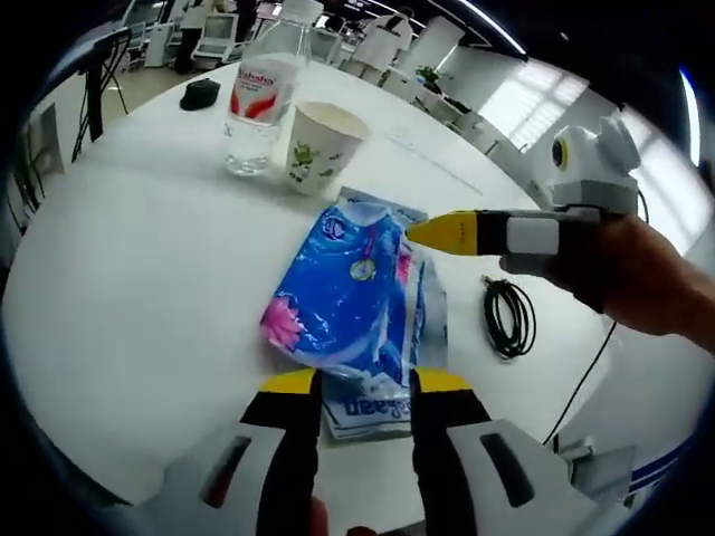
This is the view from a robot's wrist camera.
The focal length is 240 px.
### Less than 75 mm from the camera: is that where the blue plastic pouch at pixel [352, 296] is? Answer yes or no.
no

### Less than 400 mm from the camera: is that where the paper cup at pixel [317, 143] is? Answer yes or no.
yes

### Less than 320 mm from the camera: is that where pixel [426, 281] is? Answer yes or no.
yes

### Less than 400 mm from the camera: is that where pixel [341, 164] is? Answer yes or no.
yes

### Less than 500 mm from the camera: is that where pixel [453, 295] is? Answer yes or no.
yes

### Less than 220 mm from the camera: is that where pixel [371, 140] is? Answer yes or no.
no

